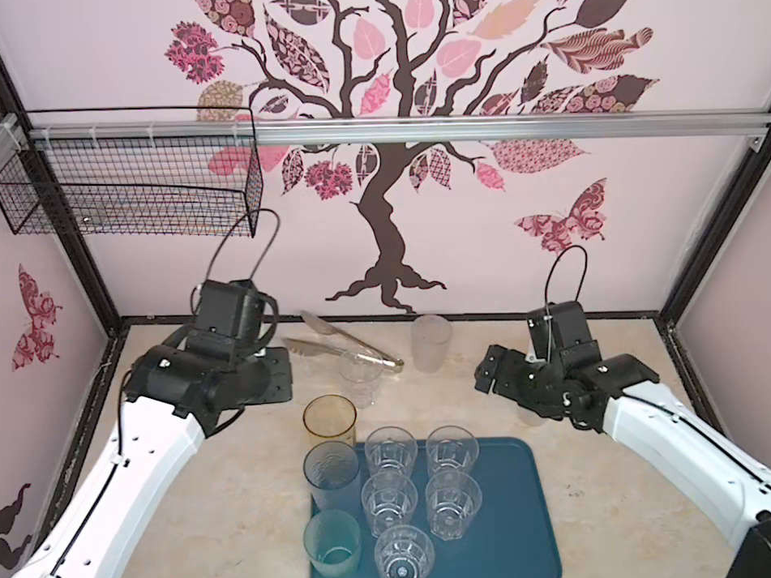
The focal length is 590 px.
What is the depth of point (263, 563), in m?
0.907
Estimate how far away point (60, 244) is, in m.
1.066
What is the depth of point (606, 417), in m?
0.609
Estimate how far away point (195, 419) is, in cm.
50.3
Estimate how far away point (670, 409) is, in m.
0.567
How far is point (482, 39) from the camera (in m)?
0.855
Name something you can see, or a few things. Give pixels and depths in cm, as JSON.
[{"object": "grey blue plastic cup", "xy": [331, 468], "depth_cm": 92.0}, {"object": "green plastic cup", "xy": [331, 537], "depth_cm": 86.6}, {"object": "amber yellow tall glass", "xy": [327, 416], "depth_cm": 91.7}, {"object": "clear tumbler glass", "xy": [449, 497], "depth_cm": 94.9}, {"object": "clear glass back tall", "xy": [431, 334], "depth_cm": 111.2}, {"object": "clear glass", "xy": [361, 377], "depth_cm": 112.4}]
